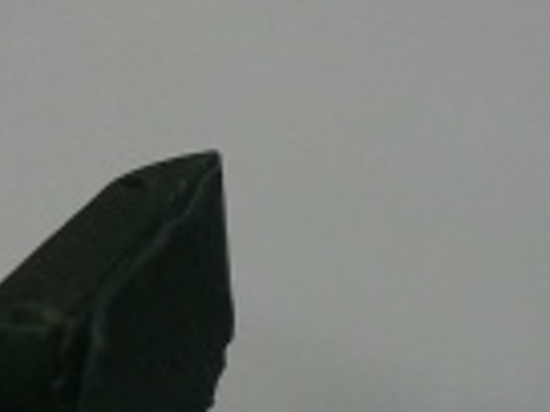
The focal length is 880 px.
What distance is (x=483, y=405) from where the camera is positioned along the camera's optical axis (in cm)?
16.3

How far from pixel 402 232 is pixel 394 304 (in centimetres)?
2.0

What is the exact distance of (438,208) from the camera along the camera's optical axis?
19.9cm

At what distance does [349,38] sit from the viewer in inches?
9.78

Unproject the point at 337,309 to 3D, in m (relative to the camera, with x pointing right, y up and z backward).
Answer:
(0.014, -0.021, -0.185)

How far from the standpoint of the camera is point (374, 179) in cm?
20.8

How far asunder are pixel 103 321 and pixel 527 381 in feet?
0.371

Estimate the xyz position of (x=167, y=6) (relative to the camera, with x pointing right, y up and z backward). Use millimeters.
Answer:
(-30, 60, -273)

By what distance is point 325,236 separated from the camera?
7.85 inches

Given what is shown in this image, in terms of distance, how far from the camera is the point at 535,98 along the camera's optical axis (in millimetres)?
218

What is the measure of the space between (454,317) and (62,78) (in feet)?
0.439

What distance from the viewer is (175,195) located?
89 mm

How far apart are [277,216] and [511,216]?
0.053 m

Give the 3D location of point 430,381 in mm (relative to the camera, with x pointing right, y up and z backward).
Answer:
(30, -34, -169)

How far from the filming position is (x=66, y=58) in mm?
261

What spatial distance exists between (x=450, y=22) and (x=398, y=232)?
0.080 meters

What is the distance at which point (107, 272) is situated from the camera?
7.6 cm
